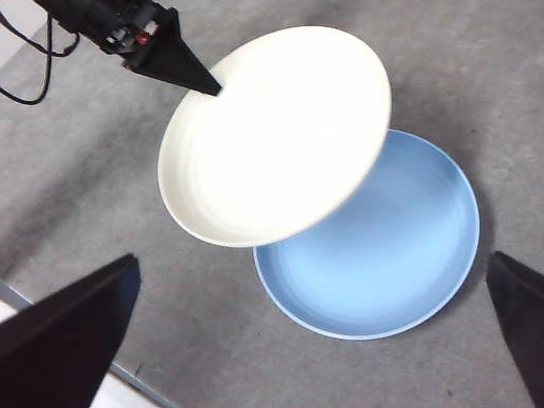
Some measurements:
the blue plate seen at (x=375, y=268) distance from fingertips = 30 centimeters.
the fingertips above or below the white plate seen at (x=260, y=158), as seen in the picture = Below.
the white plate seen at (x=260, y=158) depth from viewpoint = 38 centimeters.
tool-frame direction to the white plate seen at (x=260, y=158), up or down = Down.
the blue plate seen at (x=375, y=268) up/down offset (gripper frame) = 17 centimeters down.
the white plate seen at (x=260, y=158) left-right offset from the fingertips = 4 centimeters to the left.
